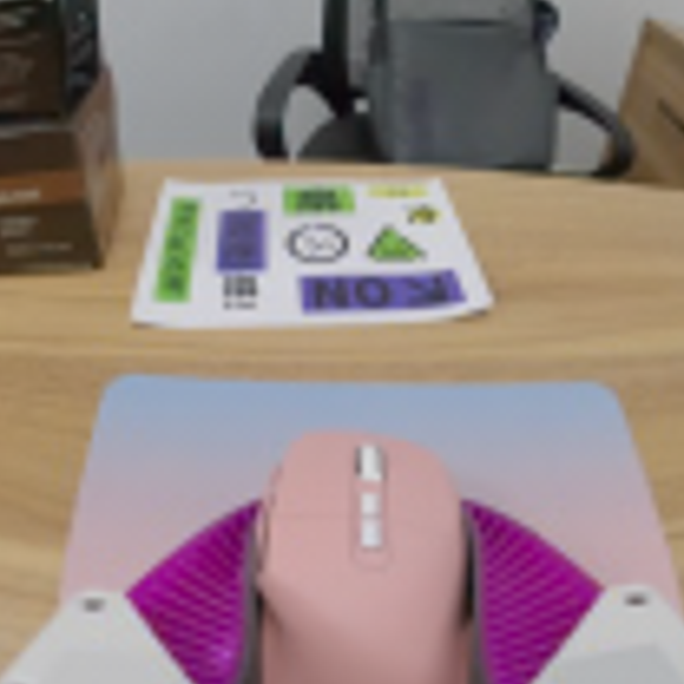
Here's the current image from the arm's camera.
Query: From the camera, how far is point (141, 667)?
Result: approximately 0.080 metres
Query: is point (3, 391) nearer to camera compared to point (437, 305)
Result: yes
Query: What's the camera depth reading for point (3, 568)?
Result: approximately 0.199 metres
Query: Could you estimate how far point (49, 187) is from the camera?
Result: approximately 0.276 metres
